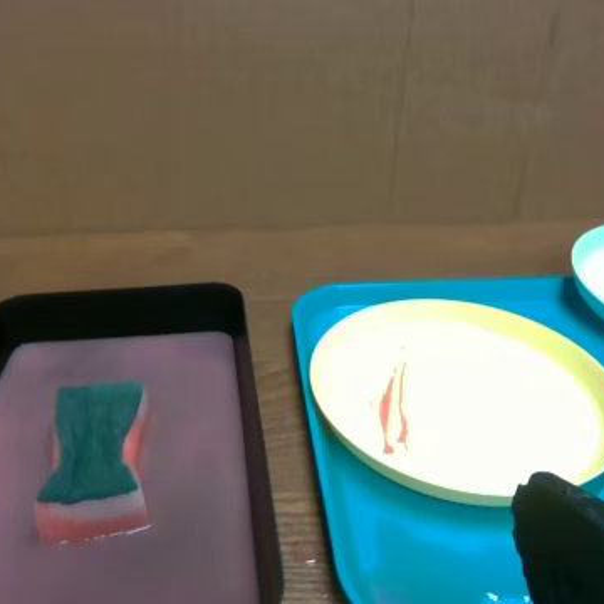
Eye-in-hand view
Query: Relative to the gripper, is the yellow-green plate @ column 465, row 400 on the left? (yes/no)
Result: no
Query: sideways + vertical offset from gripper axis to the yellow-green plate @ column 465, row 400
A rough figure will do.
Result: right by 0.14 m, down by 0.14 m
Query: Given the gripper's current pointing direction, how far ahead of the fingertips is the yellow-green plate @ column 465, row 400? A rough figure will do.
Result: 0.22 m
